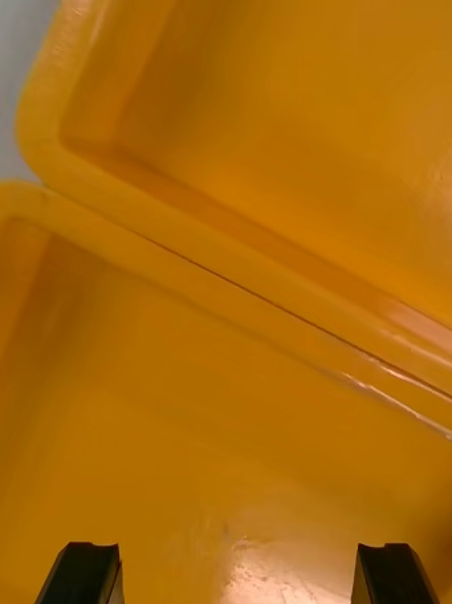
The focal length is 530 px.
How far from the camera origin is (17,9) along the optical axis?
0.242 meters

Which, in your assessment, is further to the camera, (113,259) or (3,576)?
(3,576)

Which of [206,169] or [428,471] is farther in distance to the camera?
[428,471]

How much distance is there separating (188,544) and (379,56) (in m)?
0.283

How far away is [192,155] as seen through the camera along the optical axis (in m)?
0.255

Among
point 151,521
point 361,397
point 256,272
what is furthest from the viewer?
point 151,521

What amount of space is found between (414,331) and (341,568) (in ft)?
0.570

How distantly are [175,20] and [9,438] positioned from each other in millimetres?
234

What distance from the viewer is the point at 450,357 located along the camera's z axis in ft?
0.697

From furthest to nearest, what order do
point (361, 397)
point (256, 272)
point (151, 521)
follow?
point (151, 521) > point (361, 397) > point (256, 272)

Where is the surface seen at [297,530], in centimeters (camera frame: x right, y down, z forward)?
(4.2, 13.4, 30.5)

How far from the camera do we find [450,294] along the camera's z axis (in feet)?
0.882

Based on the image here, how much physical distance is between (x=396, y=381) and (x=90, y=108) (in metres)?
0.167

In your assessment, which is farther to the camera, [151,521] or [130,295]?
[151,521]

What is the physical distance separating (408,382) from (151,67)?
184 mm

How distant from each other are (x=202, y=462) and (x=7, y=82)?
8.62 inches

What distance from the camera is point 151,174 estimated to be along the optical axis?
9.66 inches

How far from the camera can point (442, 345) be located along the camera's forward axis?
0.777 feet

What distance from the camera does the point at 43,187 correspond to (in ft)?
0.642

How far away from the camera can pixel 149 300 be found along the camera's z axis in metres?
0.273

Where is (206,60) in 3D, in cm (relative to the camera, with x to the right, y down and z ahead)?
(-0.9, -11.3, 24.5)

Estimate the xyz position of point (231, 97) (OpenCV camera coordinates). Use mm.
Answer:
(3, -97, 249)

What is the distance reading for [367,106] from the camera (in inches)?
9.75
